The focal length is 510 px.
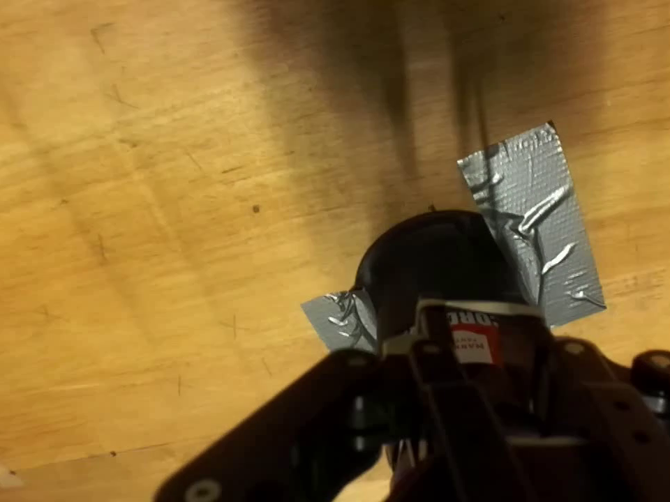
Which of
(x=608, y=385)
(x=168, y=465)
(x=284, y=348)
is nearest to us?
(x=608, y=385)

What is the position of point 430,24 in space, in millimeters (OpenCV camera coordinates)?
(41, -98, 218)

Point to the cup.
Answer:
[476, 342]

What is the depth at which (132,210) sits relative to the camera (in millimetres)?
282

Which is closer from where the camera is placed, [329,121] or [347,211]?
[329,121]

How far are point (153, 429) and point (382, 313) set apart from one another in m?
0.218

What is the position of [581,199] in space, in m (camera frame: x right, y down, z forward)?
(0.128, -0.027, 0.255)

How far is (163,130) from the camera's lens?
0.256 m

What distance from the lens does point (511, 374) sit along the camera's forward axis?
5.78 inches

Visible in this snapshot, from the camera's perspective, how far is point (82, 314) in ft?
1.063

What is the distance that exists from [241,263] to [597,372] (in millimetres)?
215

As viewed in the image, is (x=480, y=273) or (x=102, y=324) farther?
(x=102, y=324)

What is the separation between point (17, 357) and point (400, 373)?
0.314 m

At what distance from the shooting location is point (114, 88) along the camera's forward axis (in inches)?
9.75

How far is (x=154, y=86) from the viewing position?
9.65 inches

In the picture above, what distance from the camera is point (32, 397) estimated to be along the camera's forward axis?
0.368 metres

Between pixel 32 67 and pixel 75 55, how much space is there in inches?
0.86

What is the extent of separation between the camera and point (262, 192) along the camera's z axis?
0.884 ft
